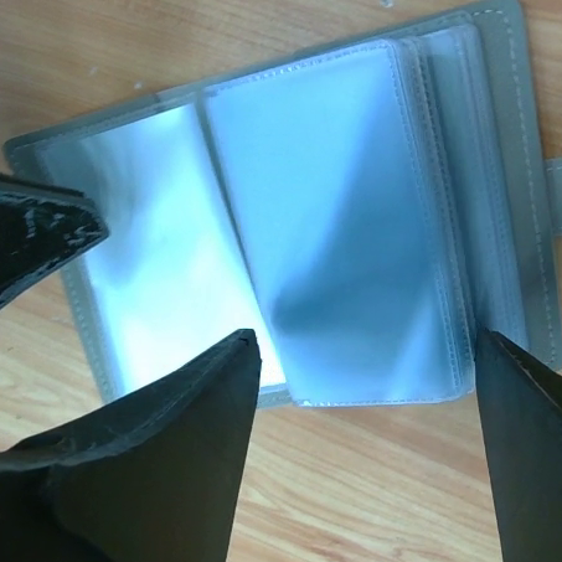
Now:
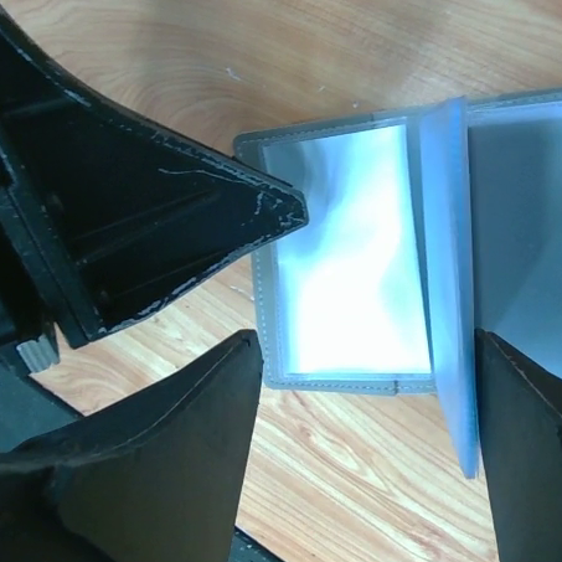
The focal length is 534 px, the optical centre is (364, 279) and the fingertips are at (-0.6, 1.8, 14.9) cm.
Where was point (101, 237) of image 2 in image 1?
out of view
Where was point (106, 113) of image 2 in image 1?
out of view
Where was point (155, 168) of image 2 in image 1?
out of view
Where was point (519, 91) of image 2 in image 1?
[316, 43]
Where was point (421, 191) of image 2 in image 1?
[226, 181]
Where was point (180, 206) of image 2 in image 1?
out of view
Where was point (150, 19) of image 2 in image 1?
out of view
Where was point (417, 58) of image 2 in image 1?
[195, 19]
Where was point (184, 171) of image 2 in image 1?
out of view
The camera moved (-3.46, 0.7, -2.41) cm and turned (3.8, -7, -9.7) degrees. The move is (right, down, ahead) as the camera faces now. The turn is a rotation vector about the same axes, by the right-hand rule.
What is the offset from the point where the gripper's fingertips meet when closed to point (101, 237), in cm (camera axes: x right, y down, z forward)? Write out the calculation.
In image 1: out of view, so can't triangulate
Depth by eye ≈ 14.9 cm
Right of the camera = (x − centre x) × depth / focal length = (101 − 364) × 14.9 / 534 = -7.3 cm
Down from the camera = (y − centre y) × depth / focal length = (237 − 279) × 14.9 / 534 = -1.2 cm
Offset = (right, down, depth) − fingertips = (-7.3, -1.2, 14.9) − (-0.6, 1.8, 14.9) = (-6.7, -3.0, 0.0) cm
Is that point where the fingertips would close? no
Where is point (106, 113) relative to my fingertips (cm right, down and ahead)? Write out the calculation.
In image 1: out of view, so can't triangulate
Depth by eye ≈ 13.6 cm
Right of the camera = (x − centre x) × depth / focal length = (106 − 364) × 13.6 / 534 = -6.6 cm
Down from the camera = (y − centre y) × depth / focal length = (113 − 279) × 13.6 / 534 = -4.2 cm
Offset = (right, down, depth) − fingertips = (-6.6, -4.2, 13.6) − (-0.6, 1.8, 14.9) = (-6.0, -6.0, -1.3) cm
Is that point where the fingertips would close? no
